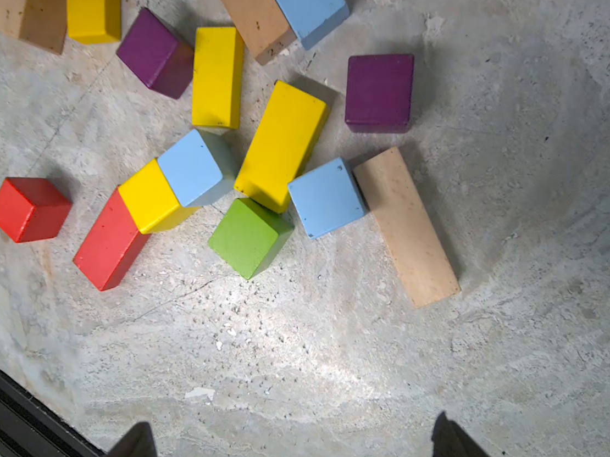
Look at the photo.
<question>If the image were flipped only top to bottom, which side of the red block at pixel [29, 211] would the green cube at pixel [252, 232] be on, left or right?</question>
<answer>Right.</answer>
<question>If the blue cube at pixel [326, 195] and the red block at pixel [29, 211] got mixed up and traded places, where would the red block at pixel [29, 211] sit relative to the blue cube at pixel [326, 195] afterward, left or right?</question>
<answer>Right.</answer>
